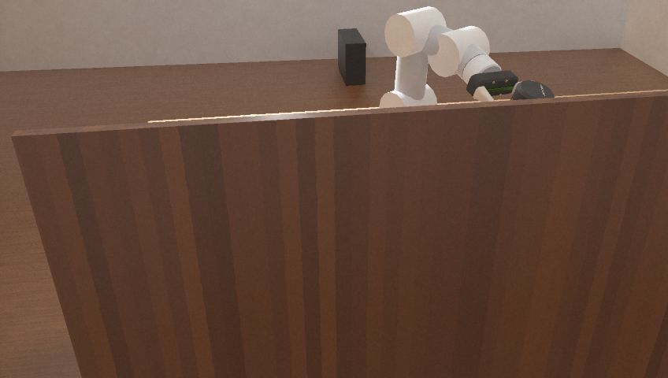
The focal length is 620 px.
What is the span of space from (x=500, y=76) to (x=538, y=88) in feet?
0.353

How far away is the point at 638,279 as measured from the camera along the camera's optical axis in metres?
1.146

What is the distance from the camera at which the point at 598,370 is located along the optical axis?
1.255 metres

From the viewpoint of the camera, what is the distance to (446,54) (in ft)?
4.388

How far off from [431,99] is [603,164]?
20.56 inches

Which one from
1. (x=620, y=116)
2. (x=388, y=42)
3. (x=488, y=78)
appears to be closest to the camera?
(x=620, y=116)

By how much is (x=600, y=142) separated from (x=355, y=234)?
42.0 cm

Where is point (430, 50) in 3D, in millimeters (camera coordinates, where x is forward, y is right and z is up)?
(1357, 212, 305)

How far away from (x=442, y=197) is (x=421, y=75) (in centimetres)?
48.6

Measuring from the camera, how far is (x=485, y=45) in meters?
1.358

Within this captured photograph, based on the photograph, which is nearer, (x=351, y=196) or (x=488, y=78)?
(x=351, y=196)

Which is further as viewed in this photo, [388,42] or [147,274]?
[388,42]

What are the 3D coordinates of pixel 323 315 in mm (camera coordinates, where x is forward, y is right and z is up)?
(1089, -19, -223)

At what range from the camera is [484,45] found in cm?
135.4

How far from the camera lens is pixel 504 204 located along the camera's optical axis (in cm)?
102.4

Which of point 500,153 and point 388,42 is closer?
point 500,153

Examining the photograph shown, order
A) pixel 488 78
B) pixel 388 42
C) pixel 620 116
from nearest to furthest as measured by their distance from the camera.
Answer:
pixel 620 116 → pixel 488 78 → pixel 388 42

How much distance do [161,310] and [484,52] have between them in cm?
83.8

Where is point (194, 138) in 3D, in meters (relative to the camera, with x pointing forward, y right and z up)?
(0.896, -0.201, 0.072)

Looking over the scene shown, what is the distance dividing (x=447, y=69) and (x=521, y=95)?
225 mm

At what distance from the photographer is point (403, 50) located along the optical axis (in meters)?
1.357

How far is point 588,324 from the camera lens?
1187 mm

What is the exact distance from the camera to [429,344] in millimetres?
1157
